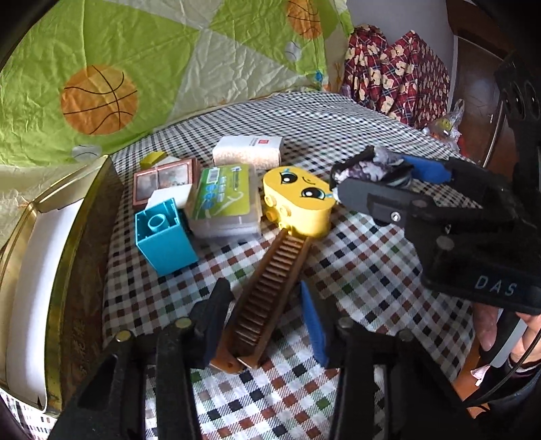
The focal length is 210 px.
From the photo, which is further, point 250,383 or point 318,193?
point 318,193

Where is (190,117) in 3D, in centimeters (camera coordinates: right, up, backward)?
(-16.4, 25.2, -39.0)

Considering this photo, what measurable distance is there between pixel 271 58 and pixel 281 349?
0.57 metres

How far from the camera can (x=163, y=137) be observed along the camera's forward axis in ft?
1.09

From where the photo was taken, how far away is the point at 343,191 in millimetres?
107

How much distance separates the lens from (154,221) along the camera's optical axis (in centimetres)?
12.3

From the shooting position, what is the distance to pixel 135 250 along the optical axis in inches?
6.13

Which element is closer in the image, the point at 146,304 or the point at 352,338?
the point at 352,338

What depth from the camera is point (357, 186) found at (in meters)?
0.10

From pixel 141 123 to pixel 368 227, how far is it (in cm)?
43.1

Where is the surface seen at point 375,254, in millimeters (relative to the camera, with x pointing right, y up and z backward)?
(84, -17, -139)

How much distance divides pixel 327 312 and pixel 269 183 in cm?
10.3

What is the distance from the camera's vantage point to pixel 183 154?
272 millimetres

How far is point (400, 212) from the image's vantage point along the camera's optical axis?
78 mm

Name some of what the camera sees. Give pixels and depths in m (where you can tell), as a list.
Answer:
- open gold tin (57, 253)
- brown comb (271, 281): 0.118 m
- green-labelled clear case (222, 199)
- brown framed tile (162, 179): 0.179 m
- white box (248, 152): 0.211 m
- blue block (162, 233): 0.111 m

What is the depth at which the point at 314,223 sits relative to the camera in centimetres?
13.9

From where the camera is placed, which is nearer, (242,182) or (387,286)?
(387,286)

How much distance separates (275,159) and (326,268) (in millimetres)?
130
